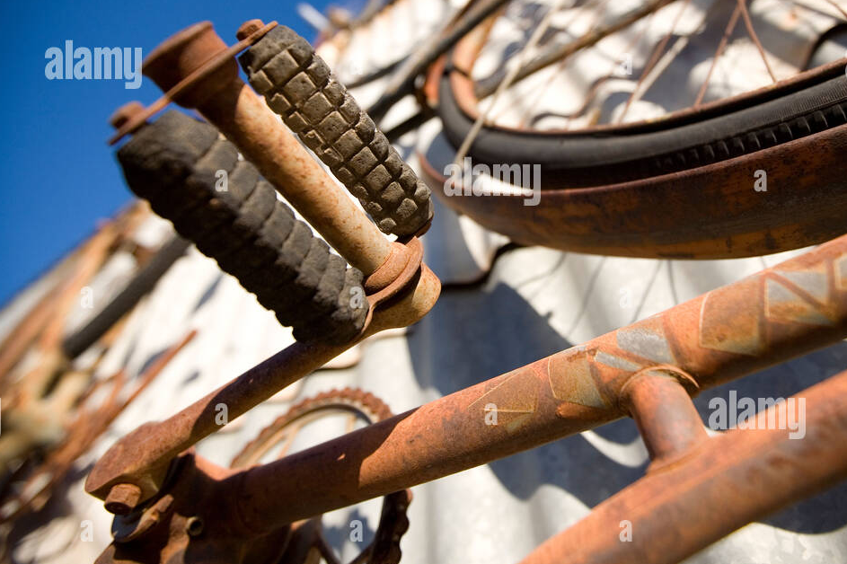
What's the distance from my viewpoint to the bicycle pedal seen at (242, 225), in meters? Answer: It's about 0.208 meters away.
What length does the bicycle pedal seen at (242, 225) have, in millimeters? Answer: That's around 99 millimeters.
